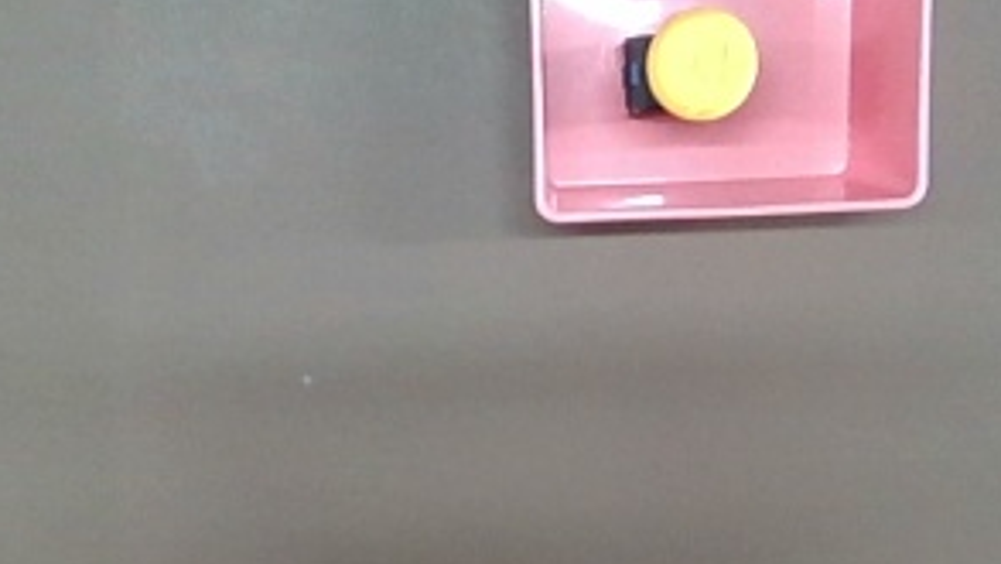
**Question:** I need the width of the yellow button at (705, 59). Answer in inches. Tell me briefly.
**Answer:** Something like 1.5 in.

